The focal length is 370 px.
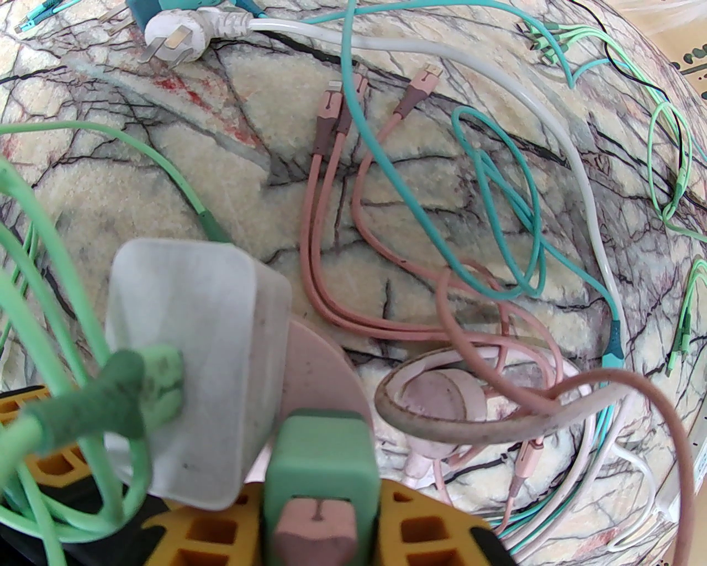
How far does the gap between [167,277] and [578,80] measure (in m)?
0.26

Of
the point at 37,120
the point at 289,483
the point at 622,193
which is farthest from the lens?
the point at 622,193

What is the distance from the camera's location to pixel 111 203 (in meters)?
0.15

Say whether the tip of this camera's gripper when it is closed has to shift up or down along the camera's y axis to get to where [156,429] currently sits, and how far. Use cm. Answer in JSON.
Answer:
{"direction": "up", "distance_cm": 2.2}

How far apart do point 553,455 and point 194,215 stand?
229mm

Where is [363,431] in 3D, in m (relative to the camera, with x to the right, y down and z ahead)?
(0.011, 0.035, 0.085)

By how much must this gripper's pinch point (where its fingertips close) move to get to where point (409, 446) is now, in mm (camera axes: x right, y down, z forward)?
(39, 25, 67)

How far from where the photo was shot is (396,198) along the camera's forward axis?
0.510ft

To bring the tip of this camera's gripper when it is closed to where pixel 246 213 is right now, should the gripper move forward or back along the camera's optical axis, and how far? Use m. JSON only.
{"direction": "forward", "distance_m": 0.061}

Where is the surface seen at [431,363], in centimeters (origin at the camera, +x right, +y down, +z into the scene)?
(4.6, 3.2, 14.7)

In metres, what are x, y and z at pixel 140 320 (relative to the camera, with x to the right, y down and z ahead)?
(-0.034, 0.006, 0.064)

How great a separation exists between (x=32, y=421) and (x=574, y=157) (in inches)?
7.37

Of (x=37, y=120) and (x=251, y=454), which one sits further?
(x=37, y=120)

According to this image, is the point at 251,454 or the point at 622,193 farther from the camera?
the point at 622,193

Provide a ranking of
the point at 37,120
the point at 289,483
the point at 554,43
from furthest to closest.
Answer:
the point at 37,120 → the point at 554,43 → the point at 289,483

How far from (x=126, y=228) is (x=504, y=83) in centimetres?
16.8

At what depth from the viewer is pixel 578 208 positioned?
0.536 ft

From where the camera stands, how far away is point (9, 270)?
0.14 metres

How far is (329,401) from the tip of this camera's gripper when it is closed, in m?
0.02

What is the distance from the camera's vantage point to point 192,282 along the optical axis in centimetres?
6.4

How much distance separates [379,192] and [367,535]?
0.429 ft

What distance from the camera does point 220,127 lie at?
0.15 metres

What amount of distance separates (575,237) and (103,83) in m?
0.27

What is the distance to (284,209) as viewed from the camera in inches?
6.01

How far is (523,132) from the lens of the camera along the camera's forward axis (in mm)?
161

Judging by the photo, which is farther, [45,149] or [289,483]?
[45,149]

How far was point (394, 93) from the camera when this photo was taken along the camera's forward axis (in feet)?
0.51
